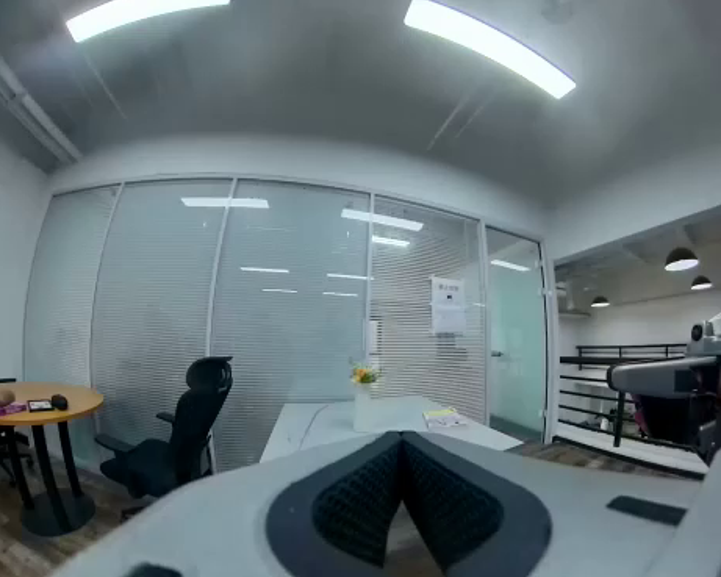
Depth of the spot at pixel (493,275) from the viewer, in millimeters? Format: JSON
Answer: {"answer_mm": 2064}
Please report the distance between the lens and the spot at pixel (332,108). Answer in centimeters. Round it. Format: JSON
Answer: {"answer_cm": 209}
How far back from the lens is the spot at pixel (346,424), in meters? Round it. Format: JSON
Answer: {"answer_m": 1.09}
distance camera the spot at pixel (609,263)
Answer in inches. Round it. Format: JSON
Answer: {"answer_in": 87}
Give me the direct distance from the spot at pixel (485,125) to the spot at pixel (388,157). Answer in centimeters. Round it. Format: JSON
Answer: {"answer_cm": 120}
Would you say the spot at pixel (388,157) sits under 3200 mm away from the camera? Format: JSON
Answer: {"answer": true}
